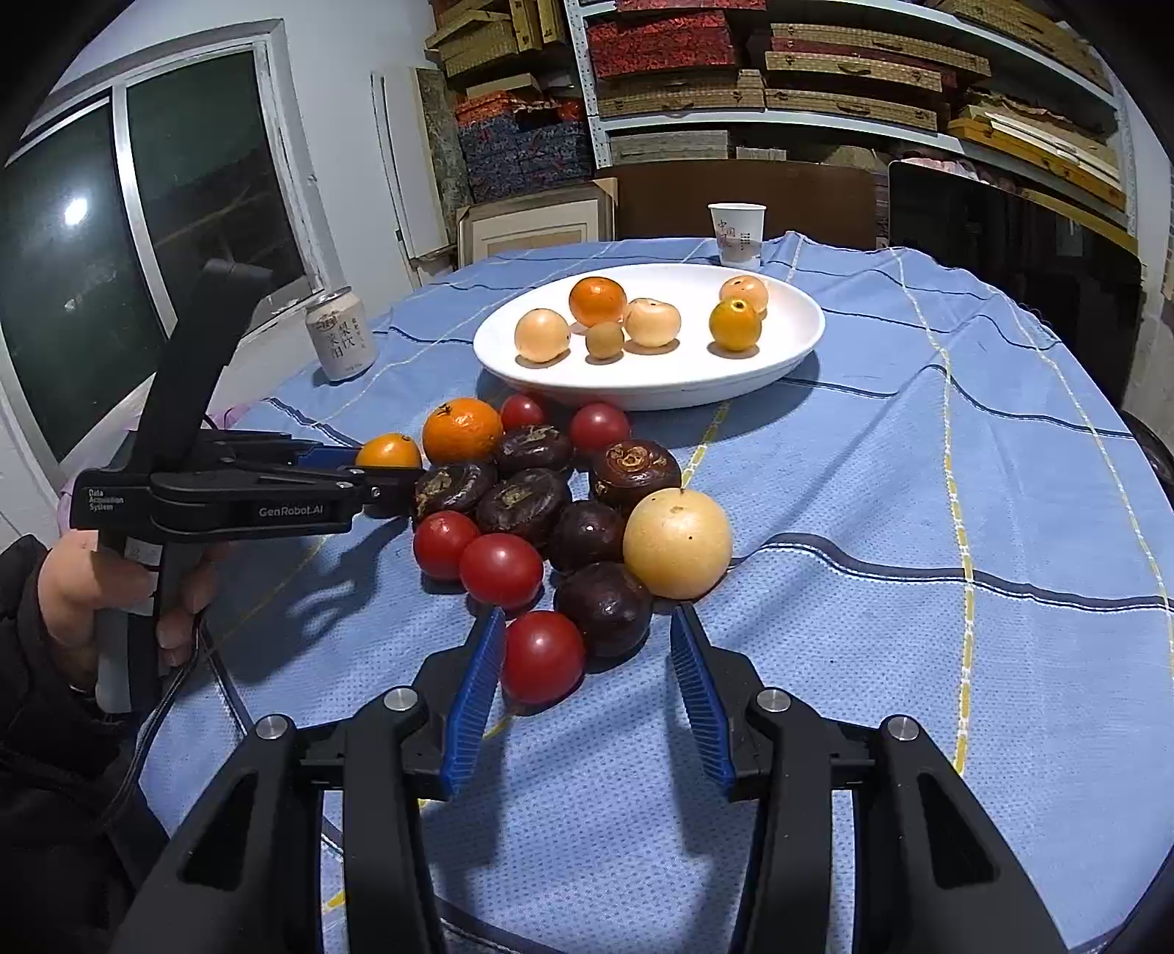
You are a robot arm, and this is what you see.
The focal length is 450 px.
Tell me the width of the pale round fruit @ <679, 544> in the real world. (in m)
Around 0.039m, I'd say.
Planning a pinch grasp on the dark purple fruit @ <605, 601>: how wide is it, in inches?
About 1.0in, judging by the image.
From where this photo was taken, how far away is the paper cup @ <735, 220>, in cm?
About 45.0cm from the camera.
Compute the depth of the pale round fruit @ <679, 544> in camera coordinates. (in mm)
I'd say 152mm.
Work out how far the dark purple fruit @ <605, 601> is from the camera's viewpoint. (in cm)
Depth: 14.0cm.
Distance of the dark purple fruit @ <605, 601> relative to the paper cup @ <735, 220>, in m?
It comes to 0.511m.
